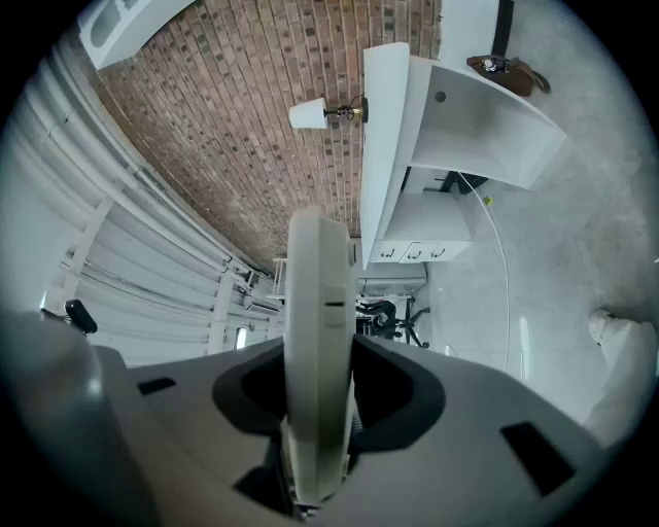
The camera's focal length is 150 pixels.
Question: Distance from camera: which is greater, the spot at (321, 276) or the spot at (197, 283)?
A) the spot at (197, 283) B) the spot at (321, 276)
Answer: A

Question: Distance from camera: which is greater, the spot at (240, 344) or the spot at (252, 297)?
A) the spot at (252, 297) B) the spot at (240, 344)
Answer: A

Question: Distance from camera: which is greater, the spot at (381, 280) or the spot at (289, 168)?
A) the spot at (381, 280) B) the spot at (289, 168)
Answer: A

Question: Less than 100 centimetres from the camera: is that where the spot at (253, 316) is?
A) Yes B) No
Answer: B

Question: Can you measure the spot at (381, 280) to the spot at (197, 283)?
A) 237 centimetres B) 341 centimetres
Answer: A

